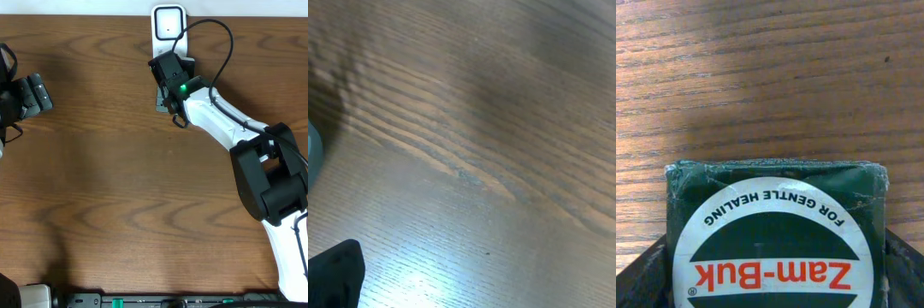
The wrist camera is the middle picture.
Seen from the camera, the spot at (321, 235) lies at a depth of 294 mm.
The estimated depth of the spot at (463, 225) from the camera is 289 mm.
The spot at (382, 164) lies at roughly 299 mm from the camera.
The distance between the lens and the spot at (336, 274) is 88 mm.
